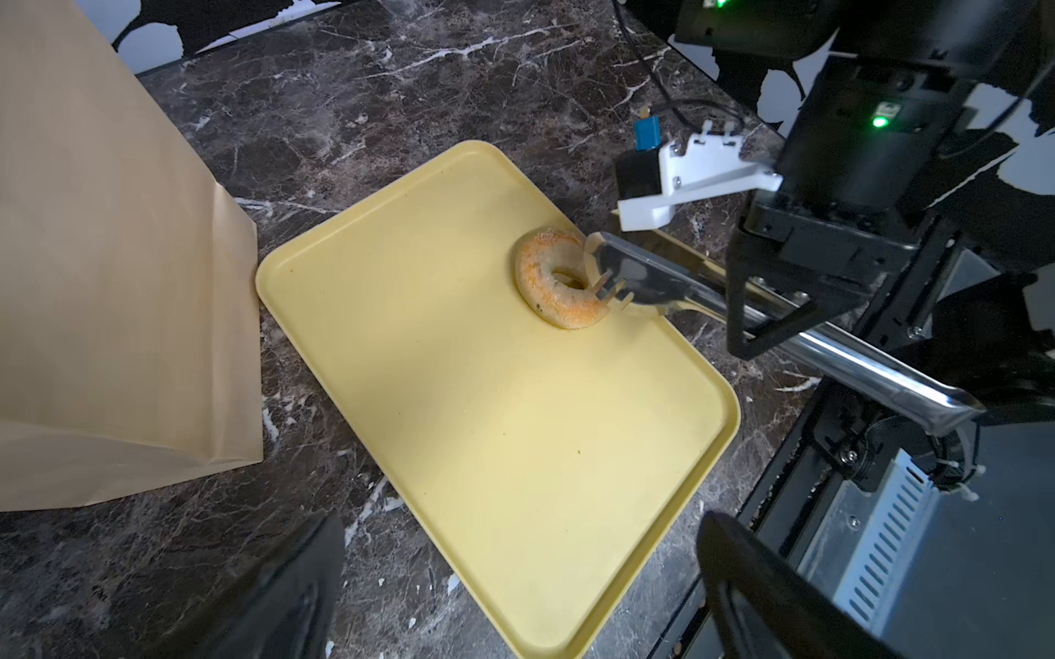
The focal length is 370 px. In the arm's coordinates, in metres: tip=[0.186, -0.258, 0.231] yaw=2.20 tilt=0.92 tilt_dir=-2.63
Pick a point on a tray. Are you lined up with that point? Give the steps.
Tray: at (547, 440)
Going straight down, the gripper lands at: (478, 514)
Error right in the image ≈ 0.055 m
Error up in the image ≈ 0.052 m
Image right, in the arm's axes = (cos(yaw), sin(yaw)) = (cos(2.20), sin(2.20)) = (-0.589, 0.808)
Image up, in the arm's axes = (-sin(yaw), cos(yaw)) = (-0.808, -0.589)
Move = error right * image right + error up * image up = 0.055 * (-0.589, 0.808) + 0.052 * (-0.808, -0.589) = (-0.074, 0.014) m
Target = tip + move = (0.186, -0.258) + (-0.074, 0.014) = (0.112, -0.244) m
Length of the move = sqrt((-0.074)^2 + 0.014^2) = 0.075 m
Lined up (within 0.02 m)? 0.075 >= 0.02, so no
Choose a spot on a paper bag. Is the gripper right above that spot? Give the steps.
Paper bag: at (129, 312)
Going straight down, the gripper lands at: (478, 514)
Error right in the image ≈ -0.186 m
Error up in the image ≈ 0.089 m
Image right, in the arm's axes = (cos(yaw), sin(yaw)) = (cos(2.20), sin(2.20)) = (-0.589, 0.808)
Image up, in the arm's axes = (-sin(yaw), cos(yaw)) = (-0.808, -0.589)
Move = error right * image right + error up * image up = -0.186 * (-0.589, 0.808) + 0.089 * (-0.808, -0.589) = (0.038, -0.203) m
Target = tip + move = (0.186, -0.258) + (0.038, -0.203) = (0.224, -0.461) m
Length of the move = sqrt(0.038^2 + (-0.203)^2) = 0.207 m
Lined up (within 0.02 m)? 0.207 >= 0.02, so no
